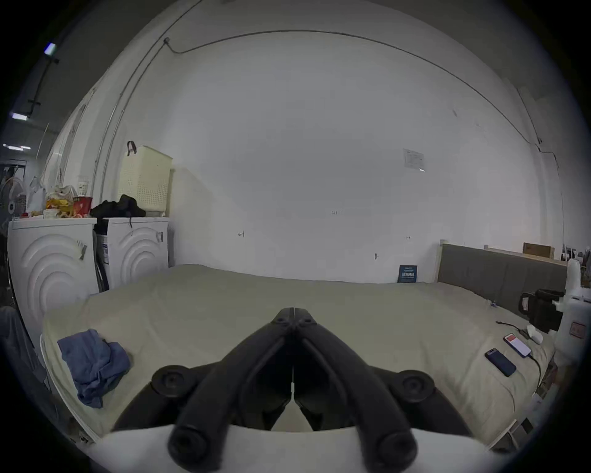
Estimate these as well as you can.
The image puts the surface at [154, 247] at a depth of 948 millimeters.
From where the picture was taken, the surface at [356, 115] is about 1108 millimeters away.
The estimated depth of the surface at [425, 230] from the camera is 1138 millimeters.
The surface at [343, 226] is at a depth of 1167 millimeters.
From the viewpoint of this photo, the surface at [388, 184] is 1135 millimeters away.
The z-distance from the camera to the surface at [445, 232] is 1126 millimeters.
From the lens, the surface at [227, 203] is about 1191 millimeters away.
